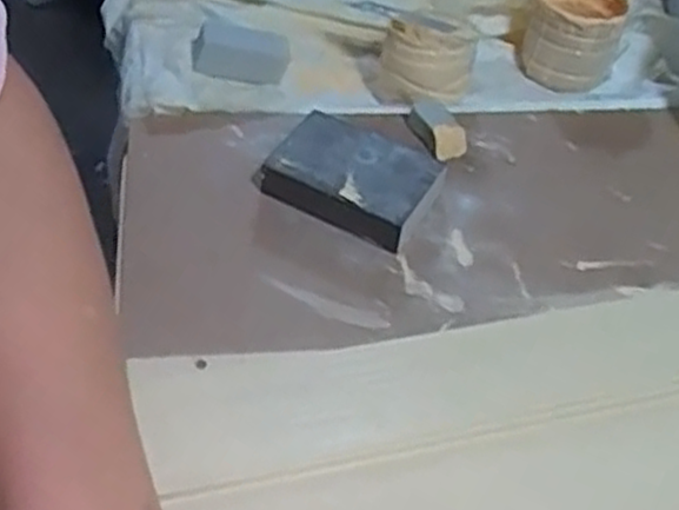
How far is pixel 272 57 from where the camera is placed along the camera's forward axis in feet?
2.15

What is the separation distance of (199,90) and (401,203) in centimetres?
20.7

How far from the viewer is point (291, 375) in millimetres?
373

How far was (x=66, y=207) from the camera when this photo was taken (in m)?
0.34

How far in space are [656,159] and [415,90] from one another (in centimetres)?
17.8

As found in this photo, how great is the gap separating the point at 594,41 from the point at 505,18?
0.308 feet

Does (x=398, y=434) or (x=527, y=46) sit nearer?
(x=398, y=434)

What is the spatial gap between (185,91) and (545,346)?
14.80 inches

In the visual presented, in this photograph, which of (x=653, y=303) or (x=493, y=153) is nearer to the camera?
(x=653, y=303)

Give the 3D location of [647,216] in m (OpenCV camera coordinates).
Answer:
(0.203, -0.026, 0.584)

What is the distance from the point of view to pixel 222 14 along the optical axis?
0.71m

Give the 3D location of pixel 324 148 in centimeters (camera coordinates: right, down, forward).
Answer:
(-1.0, -6.8, 56.5)

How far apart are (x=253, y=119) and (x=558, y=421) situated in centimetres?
34.4

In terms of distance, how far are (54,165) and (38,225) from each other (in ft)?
0.10

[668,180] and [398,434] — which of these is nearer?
[398,434]

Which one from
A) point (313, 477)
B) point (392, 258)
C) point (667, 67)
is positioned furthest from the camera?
point (667, 67)

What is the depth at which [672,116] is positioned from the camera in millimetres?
662

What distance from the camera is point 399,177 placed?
1.804ft

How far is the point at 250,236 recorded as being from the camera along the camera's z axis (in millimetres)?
534

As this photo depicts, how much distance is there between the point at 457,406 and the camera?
36.3cm

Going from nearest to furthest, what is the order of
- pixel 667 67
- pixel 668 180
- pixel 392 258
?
1. pixel 392 258
2. pixel 668 180
3. pixel 667 67

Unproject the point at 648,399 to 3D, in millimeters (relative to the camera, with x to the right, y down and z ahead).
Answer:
(131, 61, 374)

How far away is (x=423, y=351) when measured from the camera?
0.38 m
